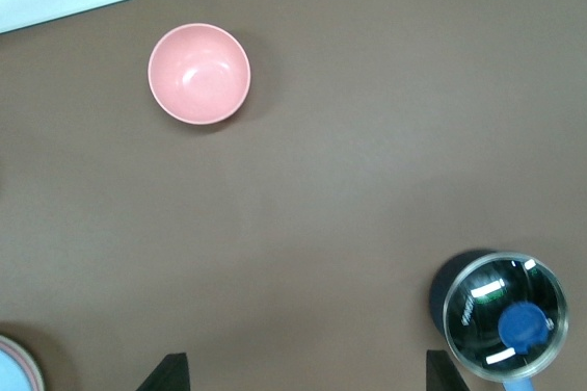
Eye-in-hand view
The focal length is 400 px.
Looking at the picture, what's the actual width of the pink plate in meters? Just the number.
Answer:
0.132
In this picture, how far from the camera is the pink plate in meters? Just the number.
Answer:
0.559
